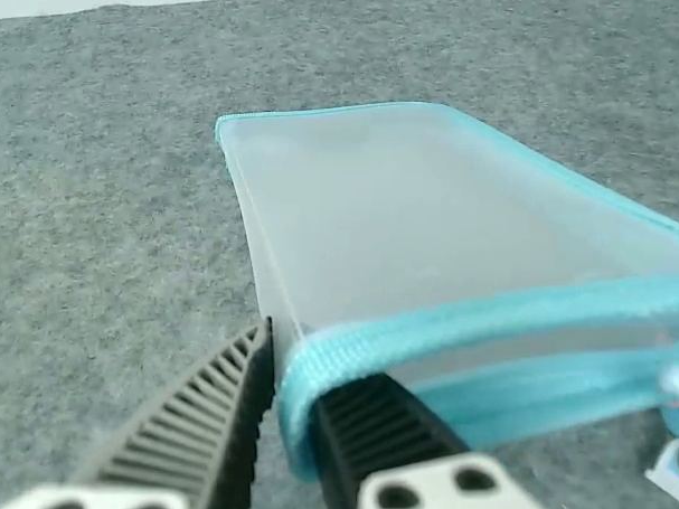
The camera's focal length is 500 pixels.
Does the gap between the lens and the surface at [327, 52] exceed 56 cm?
No.
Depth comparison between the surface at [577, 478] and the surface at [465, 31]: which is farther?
The surface at [465, 31].
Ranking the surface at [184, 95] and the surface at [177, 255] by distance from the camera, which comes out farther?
The surface at [184, 95].
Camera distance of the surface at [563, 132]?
29.4 cm.
